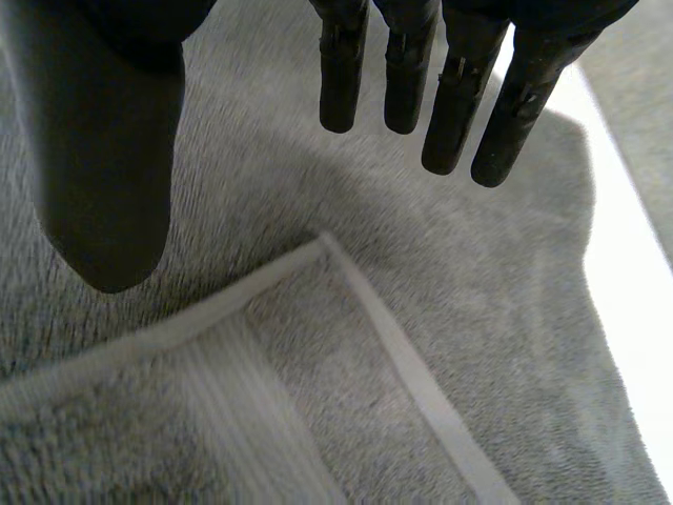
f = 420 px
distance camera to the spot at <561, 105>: 54 centimeters
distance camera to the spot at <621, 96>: 64 centimeters
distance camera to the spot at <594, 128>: 60 centimeters
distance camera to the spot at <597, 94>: 68 centimeters
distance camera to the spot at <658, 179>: 58 centimeters
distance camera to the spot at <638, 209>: 56 centimeters
